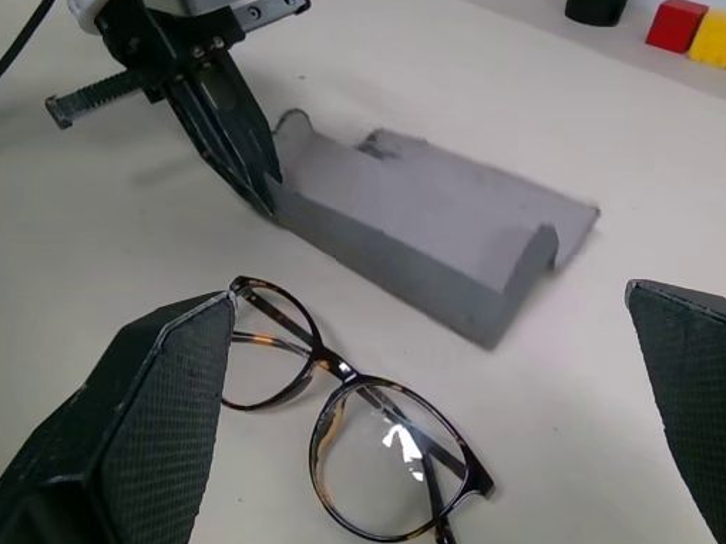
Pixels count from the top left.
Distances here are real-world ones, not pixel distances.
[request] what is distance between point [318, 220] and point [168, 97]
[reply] About 94 mm
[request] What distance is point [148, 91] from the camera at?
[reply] About 279 mm
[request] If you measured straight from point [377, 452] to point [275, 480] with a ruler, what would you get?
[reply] About 36 mm
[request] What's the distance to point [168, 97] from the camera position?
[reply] About 274 mm
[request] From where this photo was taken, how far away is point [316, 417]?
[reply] About 208 mm
